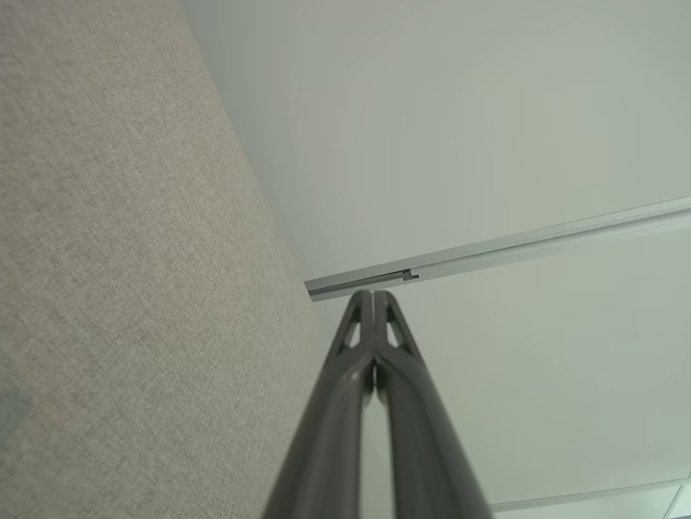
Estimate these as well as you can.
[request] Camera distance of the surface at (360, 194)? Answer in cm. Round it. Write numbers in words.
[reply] sixty-nine centimetres
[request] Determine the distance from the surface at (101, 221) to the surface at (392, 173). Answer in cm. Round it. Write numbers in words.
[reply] fifty-four centimetres
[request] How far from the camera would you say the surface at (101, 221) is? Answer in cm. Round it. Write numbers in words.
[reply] eighteen centimetres
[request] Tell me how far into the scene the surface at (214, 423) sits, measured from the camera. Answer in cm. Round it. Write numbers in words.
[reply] twenty-two centimetres
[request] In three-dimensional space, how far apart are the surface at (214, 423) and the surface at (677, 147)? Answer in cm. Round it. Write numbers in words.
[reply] eighty centimetres
